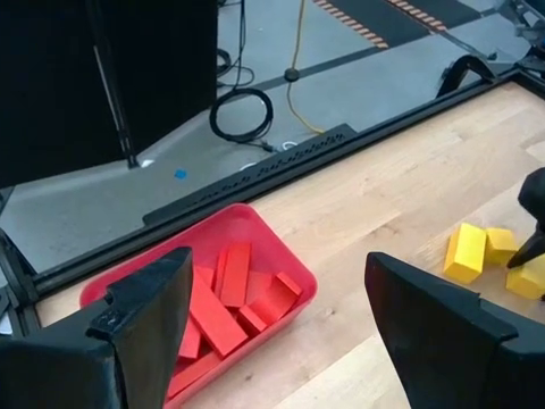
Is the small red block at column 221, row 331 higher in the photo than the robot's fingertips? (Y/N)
N
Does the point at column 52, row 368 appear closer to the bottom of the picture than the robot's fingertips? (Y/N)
Y
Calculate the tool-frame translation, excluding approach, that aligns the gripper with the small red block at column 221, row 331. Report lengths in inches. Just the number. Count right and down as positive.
-1.4, 6.3
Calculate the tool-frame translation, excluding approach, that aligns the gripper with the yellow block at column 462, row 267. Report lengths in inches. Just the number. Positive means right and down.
8.9, 5.7
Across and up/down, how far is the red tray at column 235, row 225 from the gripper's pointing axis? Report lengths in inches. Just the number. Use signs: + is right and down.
-1.0, 3.7
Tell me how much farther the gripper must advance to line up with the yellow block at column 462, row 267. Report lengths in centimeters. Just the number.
26.3
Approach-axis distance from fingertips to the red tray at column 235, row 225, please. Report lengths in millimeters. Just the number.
262
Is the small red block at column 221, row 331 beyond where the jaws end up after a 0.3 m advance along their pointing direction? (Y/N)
N
